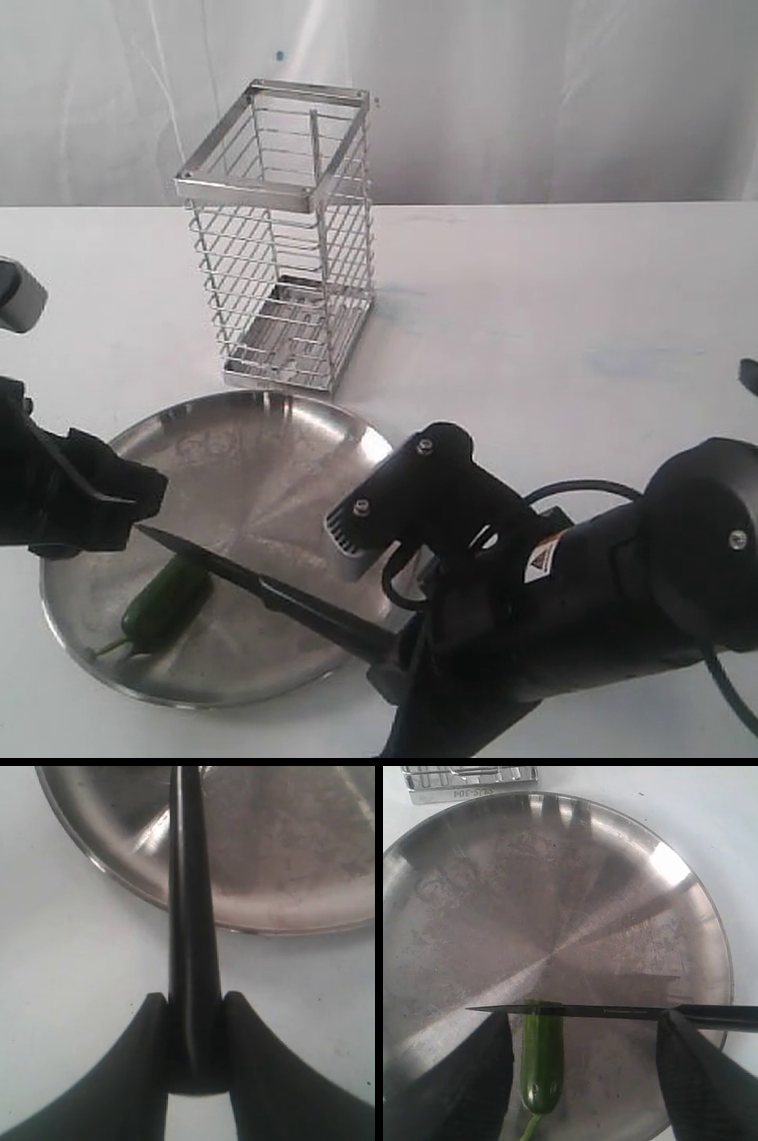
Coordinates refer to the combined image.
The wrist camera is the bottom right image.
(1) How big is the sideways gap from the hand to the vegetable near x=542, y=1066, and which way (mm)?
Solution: Left 23 mm.
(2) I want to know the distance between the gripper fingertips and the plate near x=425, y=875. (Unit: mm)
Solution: 210 mm.
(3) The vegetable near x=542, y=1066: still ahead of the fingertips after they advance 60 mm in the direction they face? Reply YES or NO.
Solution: YES.
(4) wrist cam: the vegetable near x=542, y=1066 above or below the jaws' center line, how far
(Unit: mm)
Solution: Down 78 mm.
